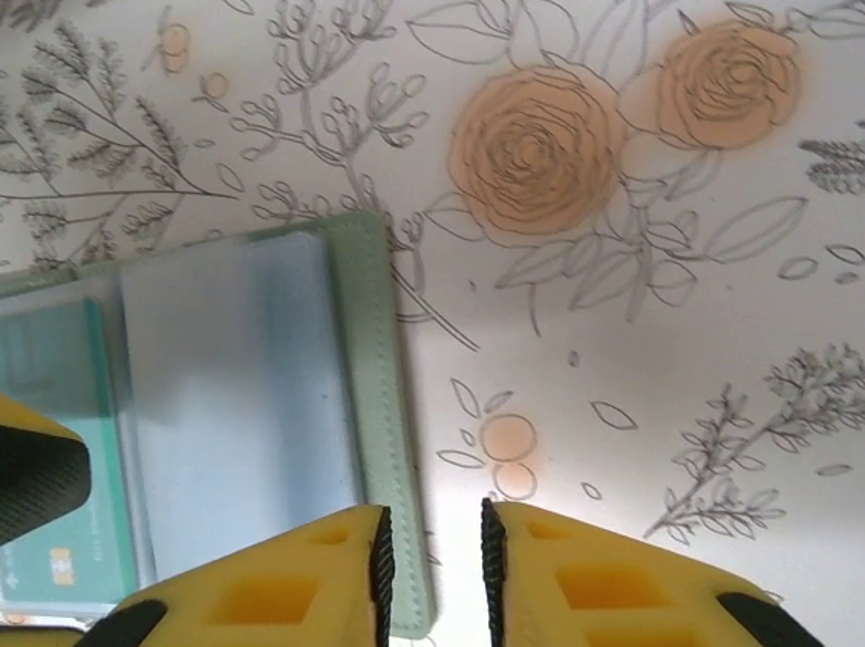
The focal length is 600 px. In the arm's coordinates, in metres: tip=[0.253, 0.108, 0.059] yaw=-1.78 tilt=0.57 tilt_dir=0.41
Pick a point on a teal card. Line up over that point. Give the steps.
Teal card: pixel (43, 355)
Spot straight below the gripper: (507, 458)
Gap right in the image: about -0.136 m
Gap up in the image: about 0.023 m
Image right, in the arm's axes = (cos(yaw), sin(yaw)) = (cos(-1.78), sin(-1.78)) = (-0.208, -0.978)
Image up, in the arm's axes = (-sin(yaw), cos(yaw)) = (0.978, -0.208)
Move = gap right * image right + gap up * image up = -0.136 * (-0.208, -0.978) + 0.023 * (0.978, -0.208) = (0.051, 0.128) m
New position = tip + move = (0.253, 0.108) + (0.051, 0.128) = (0.304, 0.236) m
Distance to move = sqrt(0.051^2 + 0.128^2) = 0.138 m
Lined up before moving (within 0.02 m)? 0.138 >= 0.02, so no
